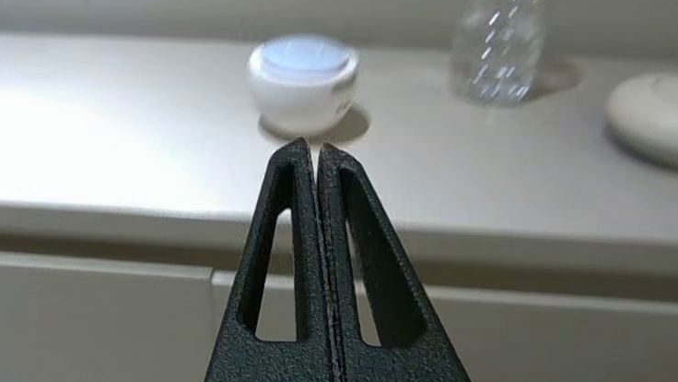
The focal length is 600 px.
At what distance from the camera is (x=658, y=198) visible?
409 mm

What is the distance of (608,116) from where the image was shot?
0.462 metres

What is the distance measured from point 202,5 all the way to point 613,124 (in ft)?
1.277

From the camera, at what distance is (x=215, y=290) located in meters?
0.380

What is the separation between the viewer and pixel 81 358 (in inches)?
16.31

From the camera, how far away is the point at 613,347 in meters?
0.406

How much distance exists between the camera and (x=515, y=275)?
15.29 inches

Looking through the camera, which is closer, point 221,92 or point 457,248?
point 457,248

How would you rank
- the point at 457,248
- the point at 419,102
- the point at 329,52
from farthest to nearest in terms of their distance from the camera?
the point at 419,102, the point at 329,52, the point at 457,248

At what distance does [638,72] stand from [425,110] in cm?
21.6

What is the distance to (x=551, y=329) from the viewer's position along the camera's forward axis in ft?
1.307

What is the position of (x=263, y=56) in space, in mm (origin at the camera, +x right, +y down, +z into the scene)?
(-56, -98, 432)

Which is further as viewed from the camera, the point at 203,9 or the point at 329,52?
the point at 203,9

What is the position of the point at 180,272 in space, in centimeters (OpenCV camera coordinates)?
(-10.2, 5.2, 37.4)

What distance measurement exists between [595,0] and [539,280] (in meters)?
0.325

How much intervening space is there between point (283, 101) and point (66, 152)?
0.158 m

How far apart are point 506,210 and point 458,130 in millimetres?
99

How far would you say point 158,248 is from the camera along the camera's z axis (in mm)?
374

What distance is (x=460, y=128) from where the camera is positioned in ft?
1.542

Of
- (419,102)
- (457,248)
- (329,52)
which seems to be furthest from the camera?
(419,102)

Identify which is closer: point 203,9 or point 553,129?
point 553,129

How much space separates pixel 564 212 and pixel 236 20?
0.375 meters

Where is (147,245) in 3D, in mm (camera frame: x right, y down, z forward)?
(-123, 35, 374)
